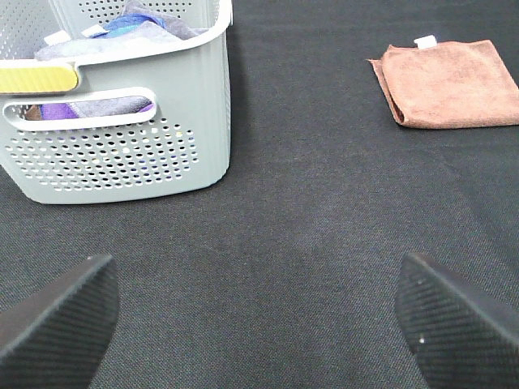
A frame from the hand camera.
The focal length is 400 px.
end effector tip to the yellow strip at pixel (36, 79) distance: 25.3cm
